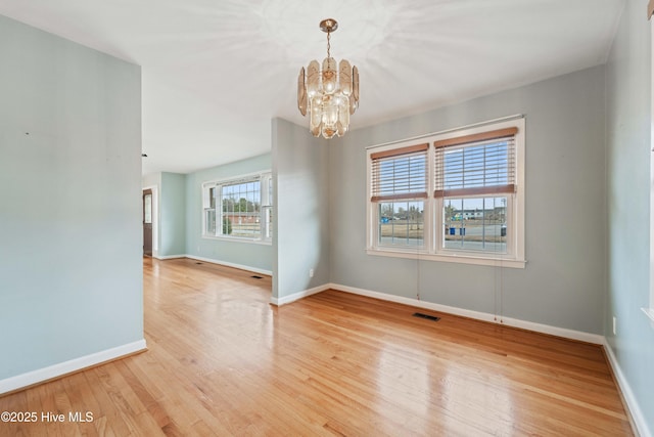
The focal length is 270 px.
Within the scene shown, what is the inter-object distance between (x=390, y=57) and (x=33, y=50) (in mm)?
2679

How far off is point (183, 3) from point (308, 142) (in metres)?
2.48

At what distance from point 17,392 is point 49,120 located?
189 cm

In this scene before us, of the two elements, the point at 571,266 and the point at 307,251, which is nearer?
the point at 571,266

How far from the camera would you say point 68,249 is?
2.06 m

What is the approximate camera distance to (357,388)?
1.89m

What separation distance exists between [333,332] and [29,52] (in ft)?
10.9

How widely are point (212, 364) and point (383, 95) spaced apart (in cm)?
312

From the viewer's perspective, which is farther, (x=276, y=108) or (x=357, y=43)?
(x=276, y=108)

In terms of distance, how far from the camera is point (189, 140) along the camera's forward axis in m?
4.73

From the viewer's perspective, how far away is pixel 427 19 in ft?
6.20

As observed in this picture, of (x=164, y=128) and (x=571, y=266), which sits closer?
(x=571, y=266)

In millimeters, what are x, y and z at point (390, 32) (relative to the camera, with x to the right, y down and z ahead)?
(470, -1370, 2012)

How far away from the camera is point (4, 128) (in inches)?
72.7

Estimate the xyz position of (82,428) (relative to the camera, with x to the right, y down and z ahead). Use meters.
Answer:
(-1.38, 1.18, 1.54)

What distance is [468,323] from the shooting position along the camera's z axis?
298 centimetres

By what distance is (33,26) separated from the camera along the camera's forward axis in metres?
1.93

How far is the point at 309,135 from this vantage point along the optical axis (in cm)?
415

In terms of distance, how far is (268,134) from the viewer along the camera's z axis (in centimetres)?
449

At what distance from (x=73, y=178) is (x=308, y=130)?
282 centimetres

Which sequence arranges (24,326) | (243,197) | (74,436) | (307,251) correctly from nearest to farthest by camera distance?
(74,436), (24,326), (307,251), (243,197)

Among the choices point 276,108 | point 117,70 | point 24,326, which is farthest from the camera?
point 276,108

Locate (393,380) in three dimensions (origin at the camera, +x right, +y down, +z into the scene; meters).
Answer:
(0.49, 1.17, 1.99)
